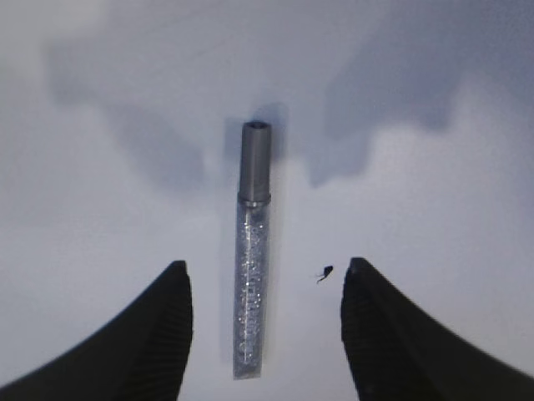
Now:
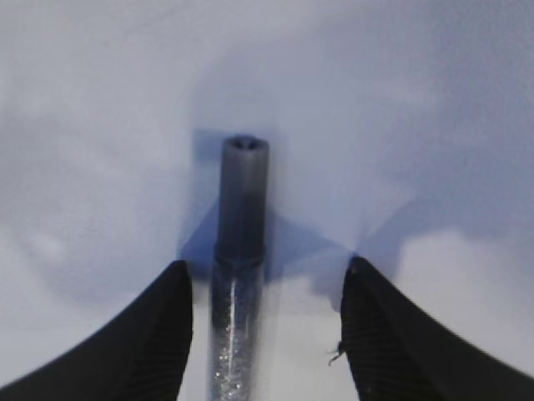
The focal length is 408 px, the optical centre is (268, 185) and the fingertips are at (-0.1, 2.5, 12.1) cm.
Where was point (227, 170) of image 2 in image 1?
[245, 142]
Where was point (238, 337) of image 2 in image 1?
[253, 254]
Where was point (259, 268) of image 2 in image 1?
[267, 207]
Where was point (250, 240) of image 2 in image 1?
[260, 187]
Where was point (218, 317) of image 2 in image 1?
[239, 239]
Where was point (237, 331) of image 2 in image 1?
[252, 249]
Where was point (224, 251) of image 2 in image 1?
[242, 196]
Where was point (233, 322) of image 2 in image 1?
[249, 242]
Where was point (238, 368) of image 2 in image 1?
[253, 277]
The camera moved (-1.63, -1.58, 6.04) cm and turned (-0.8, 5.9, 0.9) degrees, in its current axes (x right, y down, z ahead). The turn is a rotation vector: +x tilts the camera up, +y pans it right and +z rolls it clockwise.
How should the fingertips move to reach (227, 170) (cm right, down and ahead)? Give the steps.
Match in image 1: (245, 142)
Lens distortion: small
With the camera's turn undone = (245, 142) rotated by (0.8, -5.9, -0.9) degrees = (202, 136)
Disparity in y = 136 − 170 = -34 px
Pixels from centre = 136 − 185 = -49 px
Depth = (focal length × move down − pixels from centre × move ahead) / disparity = (408 × (-1.58) − (-49) × 6.04) / (-34) = (-644.64 − (-295.96)) / (-34) = -348.68 / (-34) = 10.3 cm
Right of the camera = (x − centre x) × depth / focal length = (227 − 268) × 10.3 / 408 = -1.0 cm
Down from the camera = (y − centre y) × depth / focal length = (170 − 185) × 10.3 / 408 = -0.4 cm
Offset = (right, down, depth) − fingertips = (-1.0, -0.4, 10.3) − (-0.1, 2.5, 12.1) = (-0.9, -2.9, -1.8) cm
If I closed now, would that point be between the fingertips? no
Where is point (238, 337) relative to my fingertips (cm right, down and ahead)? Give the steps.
Match in image 1: (253, 254)
Lens distortion: small
With the camera's turn undone = (253, 254) rotated by (0.8, -5.9, -0.9) degrees = (212, 249)
Disparity in y = 249 − 337 = -88 px
Pixels from centre = 249 − 185 = 64 px
Depth = (focal length × move down − pixels from centre × move ahead) / disparity = (408 × (-1.58) − 64 × 6.04) / (-88) = (-644.64 − 386.56) / (-88) = -1031.2 / (-88) = 11.7 cm
Right of the camera = (x − centre x) × depth / focal length = (238 − 268) × 11.7 / 408 = -0.9 cm
Down from the camera = (y − centre y) × depth / focal length = (337 − 185) × 11.7 / 408 = 4.4 cm
Offset = (right, down, depth) − fingertips = (-0.9, 4.4, 11.7) − (-0.1, 2.5, 12.1) = (-0.8, 1.9, -0.4) cm
If I closed now, would that point be between the fingertips? maybe
